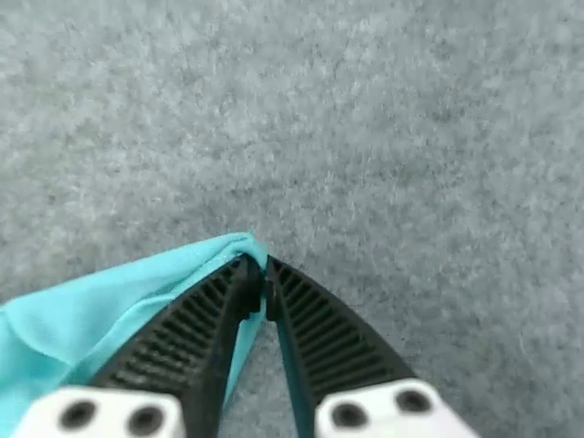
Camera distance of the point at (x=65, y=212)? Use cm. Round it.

It's about 17cm away.

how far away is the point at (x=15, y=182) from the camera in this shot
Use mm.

It's about 174mm away.

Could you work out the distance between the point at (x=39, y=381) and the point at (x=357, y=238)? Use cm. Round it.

Looks like 13cm.

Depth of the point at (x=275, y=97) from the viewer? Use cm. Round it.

Roughly 18cm from the viewpoint.

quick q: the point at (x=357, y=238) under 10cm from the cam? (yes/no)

No.

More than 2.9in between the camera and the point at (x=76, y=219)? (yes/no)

Yes.

